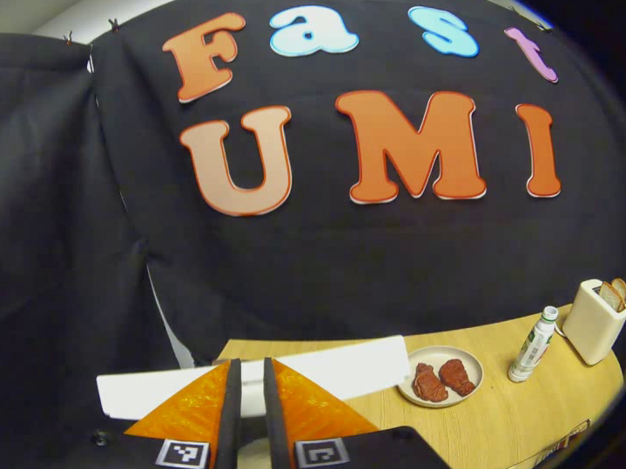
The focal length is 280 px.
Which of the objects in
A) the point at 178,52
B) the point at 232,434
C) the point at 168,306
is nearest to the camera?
the point at 232,434

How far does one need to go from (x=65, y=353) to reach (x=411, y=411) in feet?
2.84

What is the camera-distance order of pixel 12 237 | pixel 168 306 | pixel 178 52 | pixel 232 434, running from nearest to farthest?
pixel 232 434 < pixel 12 237 < pixel 178 52 < pixel 168 306

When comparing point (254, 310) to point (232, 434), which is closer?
point (232, 434)

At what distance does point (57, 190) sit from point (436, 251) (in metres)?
1.04

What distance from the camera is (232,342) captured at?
2.527 ft

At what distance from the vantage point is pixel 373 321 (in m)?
0.77

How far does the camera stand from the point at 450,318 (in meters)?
0.70

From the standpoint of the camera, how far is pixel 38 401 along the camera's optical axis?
30.5 cm

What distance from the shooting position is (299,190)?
0.71 meters

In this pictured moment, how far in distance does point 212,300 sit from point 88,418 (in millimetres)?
668

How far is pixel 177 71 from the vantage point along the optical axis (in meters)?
0.67

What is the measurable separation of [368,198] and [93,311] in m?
0.85

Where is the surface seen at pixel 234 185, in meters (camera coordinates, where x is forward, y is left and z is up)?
(0.748, 0.215, 0.158)

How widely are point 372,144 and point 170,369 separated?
117.8 cm

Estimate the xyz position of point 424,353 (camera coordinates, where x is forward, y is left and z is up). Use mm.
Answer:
(597, -294, -319)

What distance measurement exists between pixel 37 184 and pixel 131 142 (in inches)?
15.34

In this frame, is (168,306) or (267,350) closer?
(267,350)

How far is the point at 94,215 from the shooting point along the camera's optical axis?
66.0 cm

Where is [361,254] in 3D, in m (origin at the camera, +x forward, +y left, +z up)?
(0.725, -0.130, -0.058)

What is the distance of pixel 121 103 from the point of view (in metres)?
0.72

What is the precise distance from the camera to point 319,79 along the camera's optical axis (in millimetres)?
613

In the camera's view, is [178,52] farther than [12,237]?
Yes
